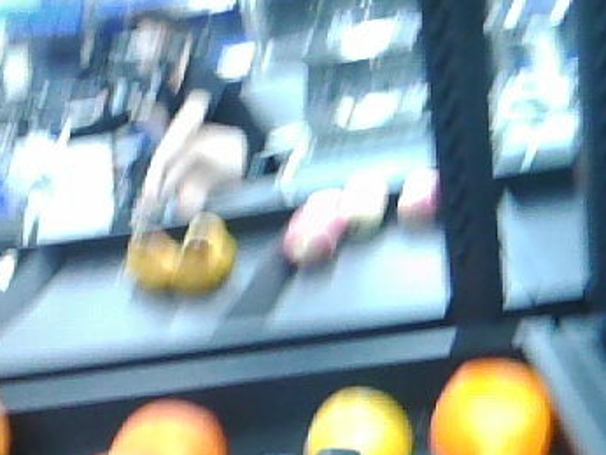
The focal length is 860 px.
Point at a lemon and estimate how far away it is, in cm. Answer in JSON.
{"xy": [365, 420], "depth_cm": 66.8}
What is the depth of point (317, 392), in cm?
82.5
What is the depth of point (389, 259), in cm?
136.9
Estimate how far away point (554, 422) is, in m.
0.660
